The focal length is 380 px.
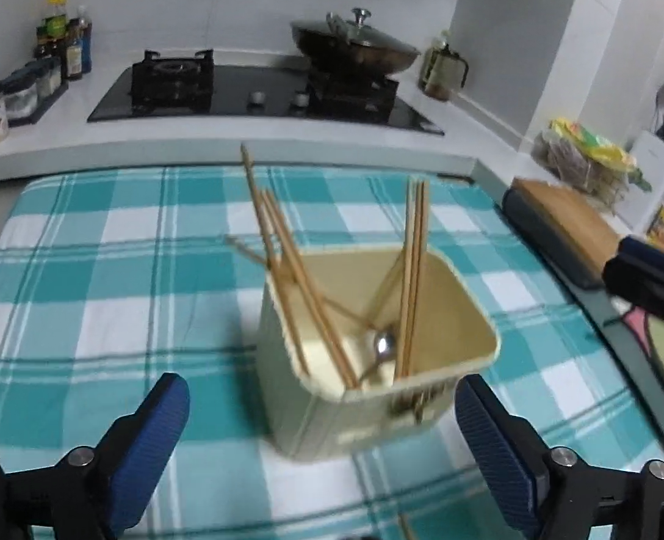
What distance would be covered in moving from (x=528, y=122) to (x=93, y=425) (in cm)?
105.7

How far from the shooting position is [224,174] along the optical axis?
0.571 meters

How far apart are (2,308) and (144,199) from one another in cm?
26.0

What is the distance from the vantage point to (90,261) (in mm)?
388

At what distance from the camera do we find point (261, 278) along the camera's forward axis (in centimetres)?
43.1

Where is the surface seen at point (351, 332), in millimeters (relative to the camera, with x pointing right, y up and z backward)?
(20, -63, -378)

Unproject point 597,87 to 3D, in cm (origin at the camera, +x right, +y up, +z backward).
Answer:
(73.9, 50.8, -76.2)

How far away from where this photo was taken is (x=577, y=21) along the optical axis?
631 mm

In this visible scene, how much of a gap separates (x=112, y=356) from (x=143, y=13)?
0.975 metres

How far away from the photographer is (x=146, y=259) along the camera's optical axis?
16.13 inches

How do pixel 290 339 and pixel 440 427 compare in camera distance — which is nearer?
pixel 290 339

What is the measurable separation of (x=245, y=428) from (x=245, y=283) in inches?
6.81

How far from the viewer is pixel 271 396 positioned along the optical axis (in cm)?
28.7

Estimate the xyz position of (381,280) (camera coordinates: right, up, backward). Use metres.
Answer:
(0.044, -0.010, -0.338)

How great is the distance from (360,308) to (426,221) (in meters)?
0.102

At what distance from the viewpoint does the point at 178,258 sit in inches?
16.69

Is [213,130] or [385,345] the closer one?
[385,345]

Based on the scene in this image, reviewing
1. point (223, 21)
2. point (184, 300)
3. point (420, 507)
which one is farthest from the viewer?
point (223, 21)

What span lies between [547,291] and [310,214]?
15.56 inches

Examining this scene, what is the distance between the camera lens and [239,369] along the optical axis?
1.105ft

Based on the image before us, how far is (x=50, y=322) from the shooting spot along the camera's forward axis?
0.313m

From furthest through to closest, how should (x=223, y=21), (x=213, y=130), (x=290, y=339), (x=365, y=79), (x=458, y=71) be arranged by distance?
(x=458, y=71), (x=223, y=21), (x=365, y=79), (x=213, y=130), (x=290, y=339)

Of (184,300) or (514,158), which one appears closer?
(184,300)
